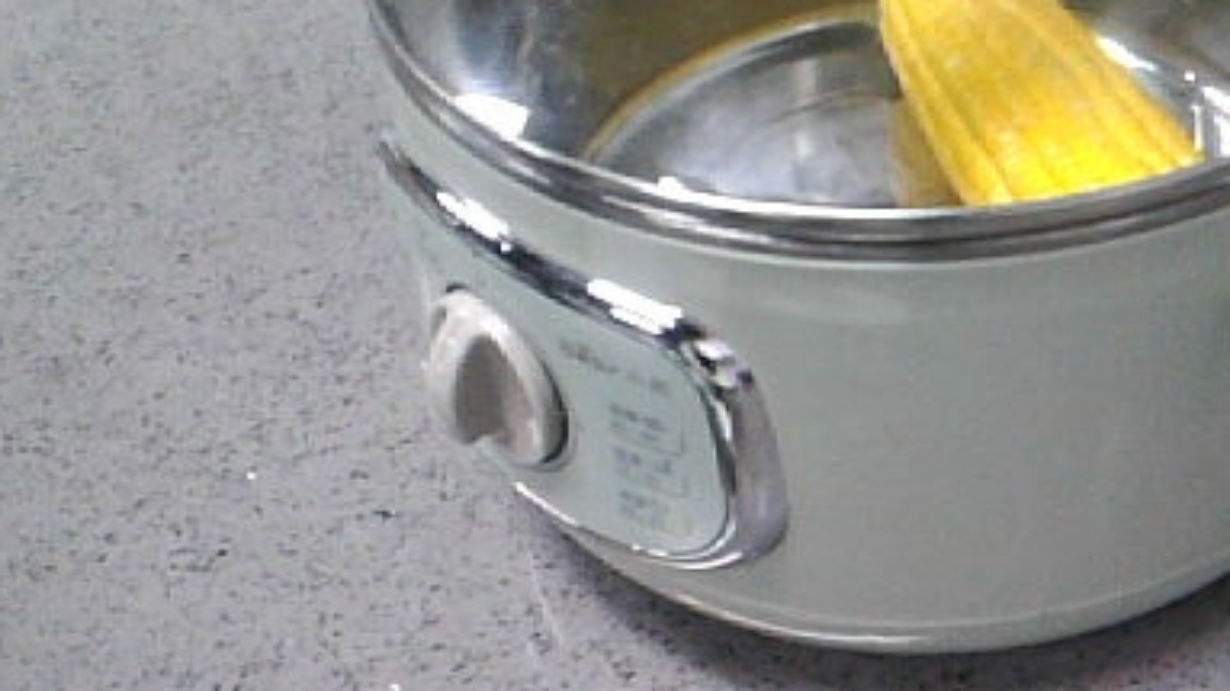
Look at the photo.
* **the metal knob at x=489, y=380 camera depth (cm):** 32.4
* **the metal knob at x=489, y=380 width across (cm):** 3.7
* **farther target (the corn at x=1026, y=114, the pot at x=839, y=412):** corn
